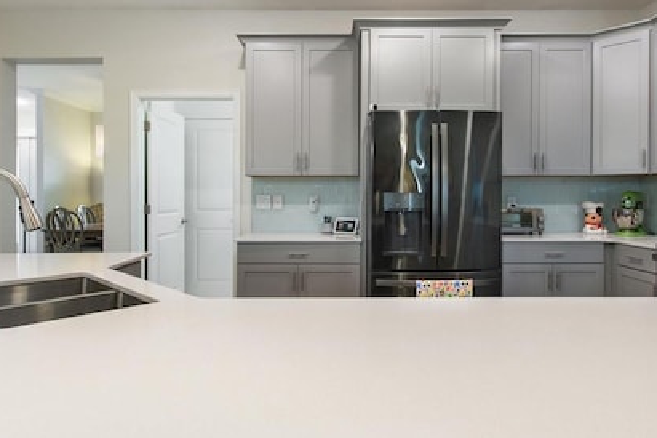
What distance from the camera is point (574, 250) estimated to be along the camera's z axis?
3149mm

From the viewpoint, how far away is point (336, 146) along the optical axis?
3.55m

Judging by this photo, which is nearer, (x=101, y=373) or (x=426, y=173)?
(x=101, y=373)

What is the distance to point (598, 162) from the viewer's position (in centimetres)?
333

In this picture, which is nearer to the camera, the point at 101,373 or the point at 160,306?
the point at 101,373

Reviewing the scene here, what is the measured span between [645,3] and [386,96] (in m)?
2.31

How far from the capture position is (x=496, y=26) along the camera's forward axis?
10.3 feet

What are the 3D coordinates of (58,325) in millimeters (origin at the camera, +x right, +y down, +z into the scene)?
(-626, 245, 1154)

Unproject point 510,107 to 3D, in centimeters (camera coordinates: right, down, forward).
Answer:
(141, -86, 343)

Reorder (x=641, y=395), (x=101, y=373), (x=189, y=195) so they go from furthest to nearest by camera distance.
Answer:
(x=189, y=195) > (x=101, y=373) > (x=641, y=395)

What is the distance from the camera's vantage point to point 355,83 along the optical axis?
11.5ft

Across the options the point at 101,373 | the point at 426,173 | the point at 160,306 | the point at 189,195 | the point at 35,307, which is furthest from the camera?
the point at 189,195

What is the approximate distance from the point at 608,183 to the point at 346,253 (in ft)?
7.44

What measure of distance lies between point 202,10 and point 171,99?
79cm

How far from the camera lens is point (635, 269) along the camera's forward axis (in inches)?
114

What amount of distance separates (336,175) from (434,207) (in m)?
0.93

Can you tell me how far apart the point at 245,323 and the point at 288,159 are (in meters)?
2.57

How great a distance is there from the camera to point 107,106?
13.1 feet

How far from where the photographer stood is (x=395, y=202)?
2.97m

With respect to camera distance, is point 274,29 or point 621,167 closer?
point 621,167

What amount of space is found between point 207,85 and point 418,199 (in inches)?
82.3

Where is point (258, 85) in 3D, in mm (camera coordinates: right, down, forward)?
(-527, -1028, 3559)

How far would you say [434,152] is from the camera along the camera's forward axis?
9.65ft
